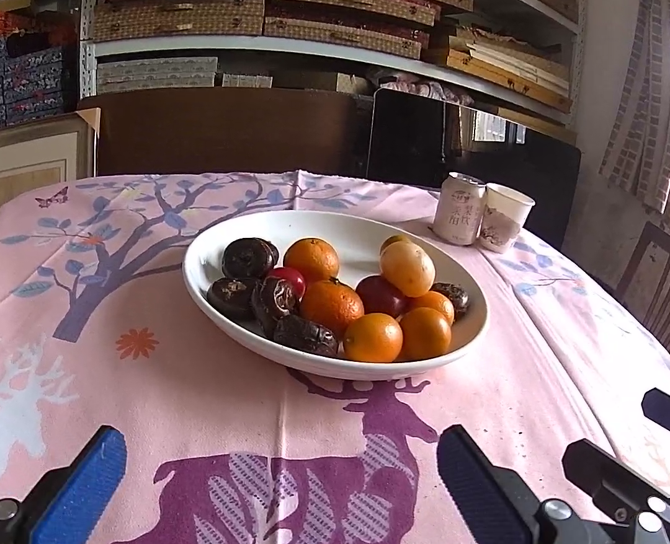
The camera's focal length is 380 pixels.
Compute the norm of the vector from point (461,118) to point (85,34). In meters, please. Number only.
1.243
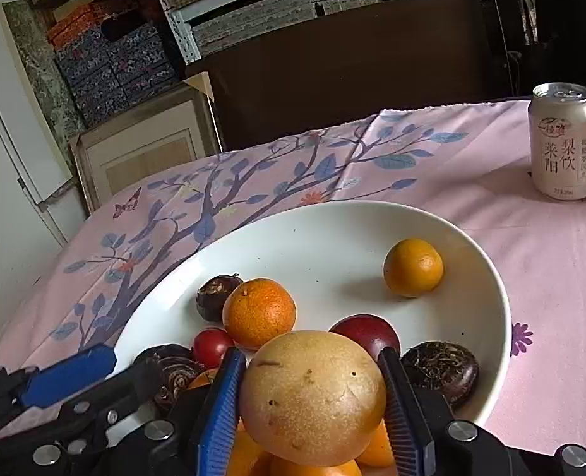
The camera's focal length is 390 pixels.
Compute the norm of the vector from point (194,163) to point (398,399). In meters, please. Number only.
0.587
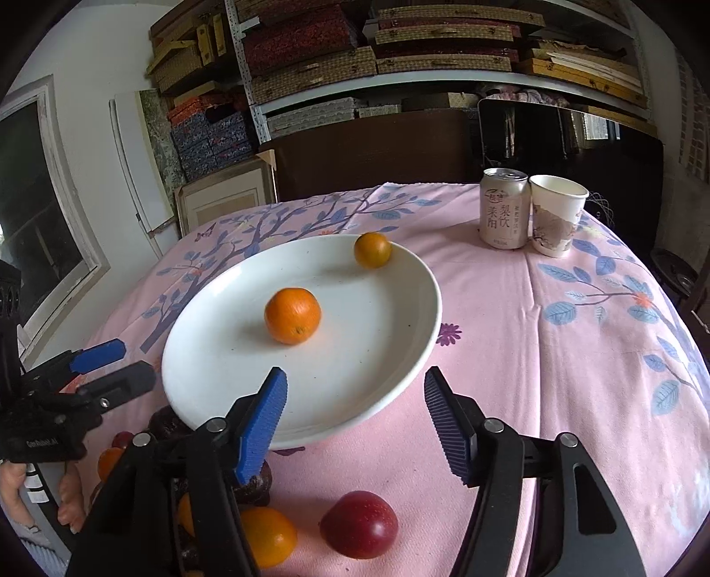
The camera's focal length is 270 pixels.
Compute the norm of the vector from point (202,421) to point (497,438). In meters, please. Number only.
0.176
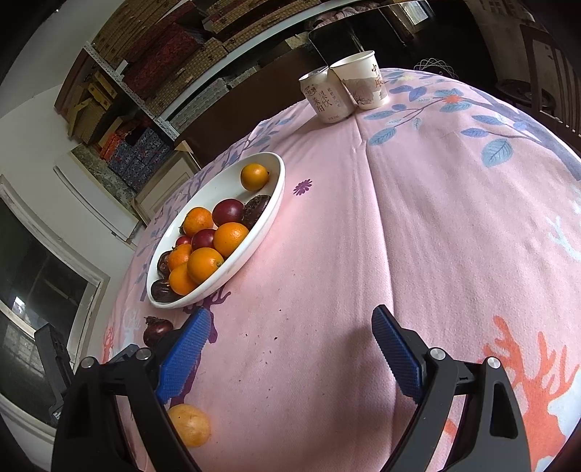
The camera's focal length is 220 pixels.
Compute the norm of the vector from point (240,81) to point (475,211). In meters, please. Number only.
1.221
